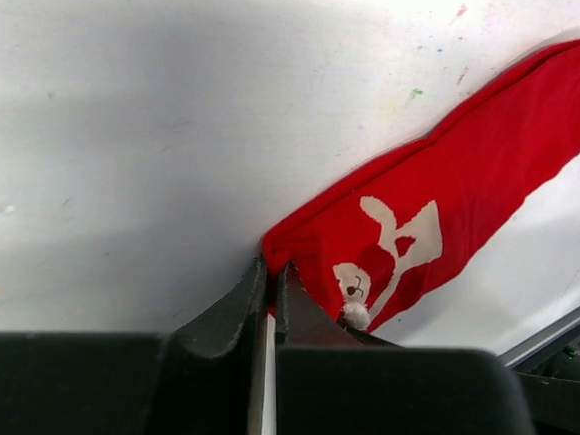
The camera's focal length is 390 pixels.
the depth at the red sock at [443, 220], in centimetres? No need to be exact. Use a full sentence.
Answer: From the viewpoint of this photo, the red sock at [443, 220] is 19 cm away.
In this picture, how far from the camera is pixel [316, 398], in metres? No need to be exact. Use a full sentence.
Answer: Looking through the camera, pixel [316, 398] is about 0.03 m away.
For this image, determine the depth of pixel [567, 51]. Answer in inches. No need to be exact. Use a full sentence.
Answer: Pixel [567, 51] has a depth from the camera of 8 in.
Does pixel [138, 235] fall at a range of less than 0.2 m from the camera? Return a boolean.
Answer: True
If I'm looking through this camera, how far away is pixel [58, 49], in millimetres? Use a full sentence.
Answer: From where the picture was taken, pixel [58, 49] is about 94 mm away.
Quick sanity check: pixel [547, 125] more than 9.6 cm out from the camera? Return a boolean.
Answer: True
